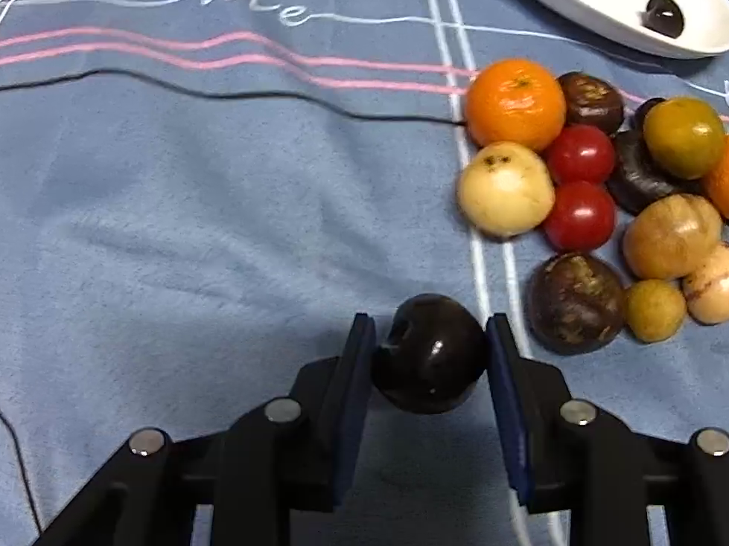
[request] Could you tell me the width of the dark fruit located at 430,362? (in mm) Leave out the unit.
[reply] 25
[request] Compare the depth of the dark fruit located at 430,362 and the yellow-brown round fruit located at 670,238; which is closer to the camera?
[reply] dark fruit
